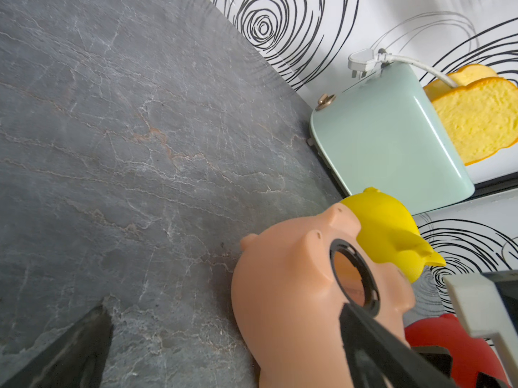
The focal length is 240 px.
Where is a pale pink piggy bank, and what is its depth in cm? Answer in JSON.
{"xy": [306, 269], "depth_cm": 13.3}
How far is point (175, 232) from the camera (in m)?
0.184
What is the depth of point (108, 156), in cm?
17.1
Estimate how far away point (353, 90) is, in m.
0.380
